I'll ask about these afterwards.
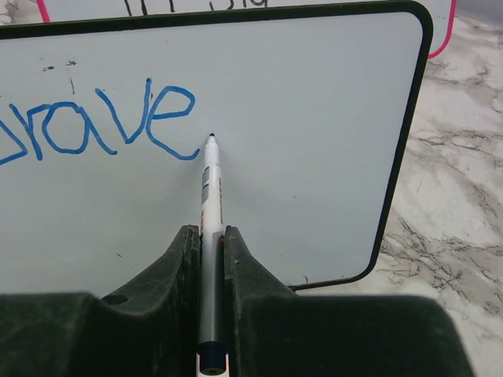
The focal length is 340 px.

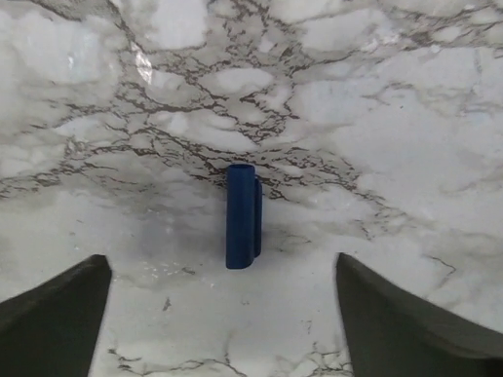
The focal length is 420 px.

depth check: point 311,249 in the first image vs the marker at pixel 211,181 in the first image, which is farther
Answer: Point 311,249 in the first image.
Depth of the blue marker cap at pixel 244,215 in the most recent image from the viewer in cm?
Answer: 16.5 centimetres.
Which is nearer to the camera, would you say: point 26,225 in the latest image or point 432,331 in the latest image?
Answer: Point 432,331 in the latest image.
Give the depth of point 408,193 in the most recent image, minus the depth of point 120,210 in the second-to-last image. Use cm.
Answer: -3.8 centimetres.
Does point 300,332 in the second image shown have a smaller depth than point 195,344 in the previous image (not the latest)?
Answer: No.
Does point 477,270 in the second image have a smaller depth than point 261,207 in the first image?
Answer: Yes.
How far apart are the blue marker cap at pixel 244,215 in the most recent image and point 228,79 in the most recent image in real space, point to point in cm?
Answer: 5.2 centimetres.
